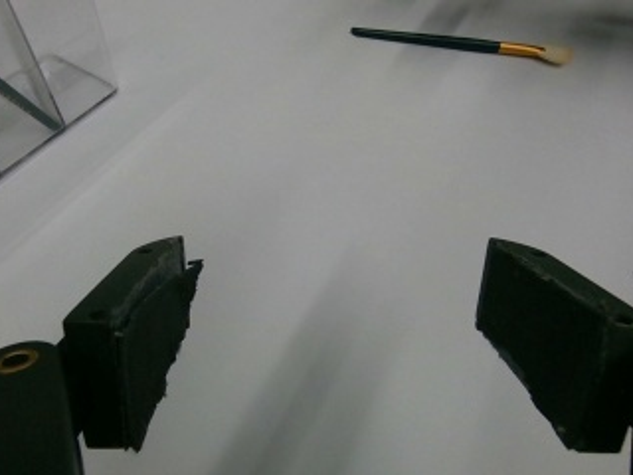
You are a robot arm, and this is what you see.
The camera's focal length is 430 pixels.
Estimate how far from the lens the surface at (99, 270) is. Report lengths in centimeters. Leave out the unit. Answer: 18.4
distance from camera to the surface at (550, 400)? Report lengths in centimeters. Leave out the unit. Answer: 8.0
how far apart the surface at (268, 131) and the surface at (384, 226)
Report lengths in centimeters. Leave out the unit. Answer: 8.7
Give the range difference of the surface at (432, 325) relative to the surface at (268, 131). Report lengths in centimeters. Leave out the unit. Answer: -5.3
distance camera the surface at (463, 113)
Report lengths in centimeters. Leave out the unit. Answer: 27.6
